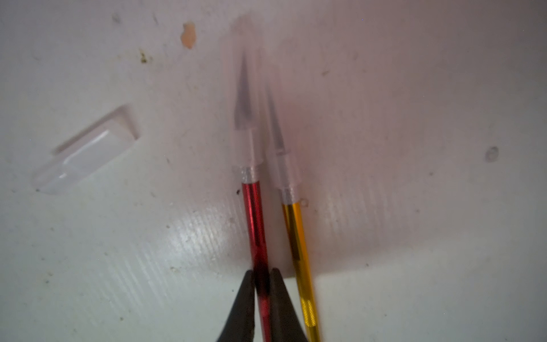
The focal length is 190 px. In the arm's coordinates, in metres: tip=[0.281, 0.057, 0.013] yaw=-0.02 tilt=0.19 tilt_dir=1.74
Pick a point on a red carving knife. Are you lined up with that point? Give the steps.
Red carving knife: at (251, 213)
Going straight down, the gripper lands at: (265, 279)
Offset right in the image ≈ -0.007 m
Offset up in the image ≈ 0.035 m
Image right, in the arm's axes = (cos(yaw), sin(yaw)) = (cos(-0.02), sin(-0.02)) = (1.000, -0.020)
Image up, in the arm's axes = (-sin(yaw), cos(yaw)) = (0.020, 1.000)
Move = offset right × image right + offset up × image up = -0.007 × (1.000, -0.020) + 0.035 × (0.020, 1.000) = (-0.006, 0.035) m
Goal = tip + move = (0.281, 0.057) + (-0.006, 0.035) = (0.275, 0.092) m
Distance to move = √((-0.006)² + 0.035²) = 0.036 m
Lined up (within 0.02 m)? 0.036 ≥ 0.02, so no
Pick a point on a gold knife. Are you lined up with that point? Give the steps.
Gold knife: at (296, 236)
Going straight down, the gripper lands at: (265, 279)
Offset right in the image ≈ 0.013 m
Offset up in the image ≈ 0.025 m
Image right, in the arm's axes = (cos(yaw), sin(yaw)) = (cos(-0.02), sin(-0.02)) = (1.000, -0.020)
Image up, in the arm's axes = (-sin(yaw), cos(yaw)) = (0.020, 1.000)
Move = offset right × image right + offset up × image up = 0.013 × (1.000, -0.020) + 0.025 × (0.020, 1.000) = (0.013, 0.025) m
Goal = tip + move = (0.281, 0.057) + (0.013, 0.025) = (0.294, 0.082) m
Distance to move = √(0.013² + 0.025²) = 0.028 m
Lined up (within 0.02 m)? 0.028 ≥ 0.02, so no
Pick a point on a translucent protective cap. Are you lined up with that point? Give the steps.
Translucent protective cap: at (244, 139)
Going straight down, the gripper lands at: (265, 279)
Offset right in the image ≈ -0.009 m
Offset up in the image ≈ 0.065 m
Image right, in the arm's axes = (cos(yaw), sin(yaw)) = (cos(-0.02), sin(-0.02)) = (1.000, -0.020)
Image up, in the arm's axes = (-sin(yaw), cos(yaw)) = (0.020, 1.000)
Move = offset right × image right + offset up × image up = -0.009 × (1.000, -0.020) + 0.065 × (0.020, 1.000) = (-0.008, 0.065) m
Goal = tip + move = (0.281, 0.057) + (-0.008, 0.065) = (0.273, 0.122) m
Distance to move = √((-0.008)² + 0.065²) = 0.065 m
Lined up (within 0.02 m)? 0.065 ≥ 0.02, so no
